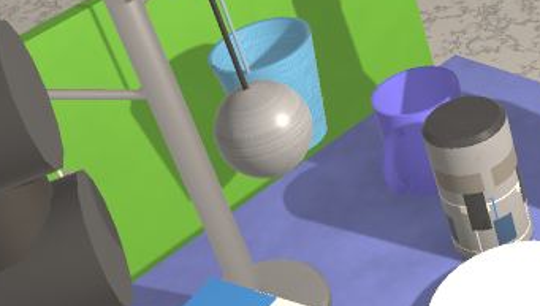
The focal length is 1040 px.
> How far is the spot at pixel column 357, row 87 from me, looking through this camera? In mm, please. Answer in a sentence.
Looking through the camera, the spot at pixel column 357, row 87 is about 1115 millimetres away.
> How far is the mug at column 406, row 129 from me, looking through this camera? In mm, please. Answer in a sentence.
Looking through the camera, the mug at column 406, row 129 is about 881 millimetres away.
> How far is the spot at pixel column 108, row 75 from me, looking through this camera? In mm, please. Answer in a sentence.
Looking through the camera, the spot at pixel column 108, row 75 is about 945 millimetres away.
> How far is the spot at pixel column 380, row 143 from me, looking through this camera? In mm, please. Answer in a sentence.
Looking through the camera, the spot at pixel column 380, row 143 is about 1009 millimetres away.
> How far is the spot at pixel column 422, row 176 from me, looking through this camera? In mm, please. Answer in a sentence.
Looking through the camera, the spot at pixel column 422, row 176 is about 907 millimetres away.
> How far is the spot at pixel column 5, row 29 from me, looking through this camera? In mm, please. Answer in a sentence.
Looking through the camera, the spot at pixel column 5, row 29 is about 591 millimetres away.
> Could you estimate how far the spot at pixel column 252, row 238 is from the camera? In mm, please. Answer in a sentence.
Relative to the camera, the spot at pixel column 252, row 238 sits at a depth of 950 millimetres.
